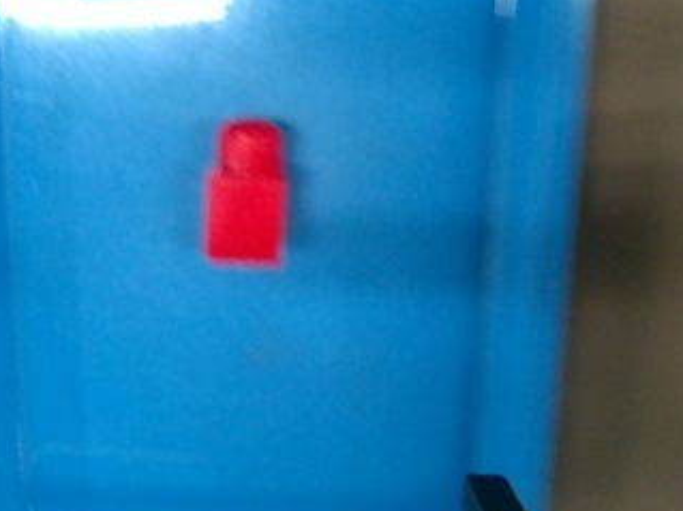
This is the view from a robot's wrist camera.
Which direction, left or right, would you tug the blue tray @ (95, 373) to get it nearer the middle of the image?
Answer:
right
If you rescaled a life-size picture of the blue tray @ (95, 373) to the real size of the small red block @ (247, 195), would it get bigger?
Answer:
no
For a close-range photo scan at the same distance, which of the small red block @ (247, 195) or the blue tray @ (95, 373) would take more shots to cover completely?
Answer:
the blue tray
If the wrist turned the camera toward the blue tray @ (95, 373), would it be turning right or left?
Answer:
left
